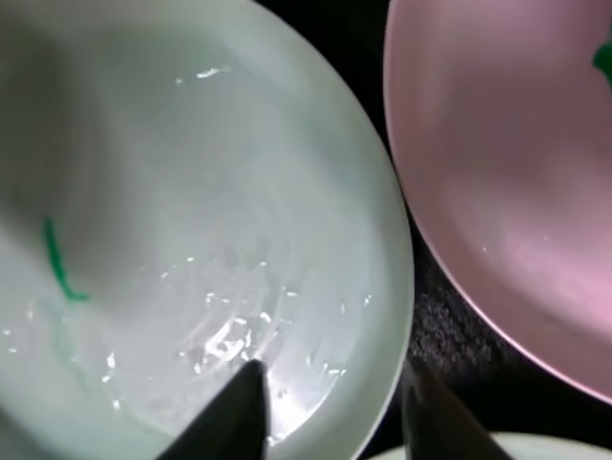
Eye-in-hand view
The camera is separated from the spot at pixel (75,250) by 17 cm.
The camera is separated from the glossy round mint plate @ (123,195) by 17 cm.
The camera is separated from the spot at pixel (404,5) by 13 cm.
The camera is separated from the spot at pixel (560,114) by 13 cm.
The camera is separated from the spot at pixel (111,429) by 18 cm.
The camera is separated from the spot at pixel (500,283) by 14 cm.
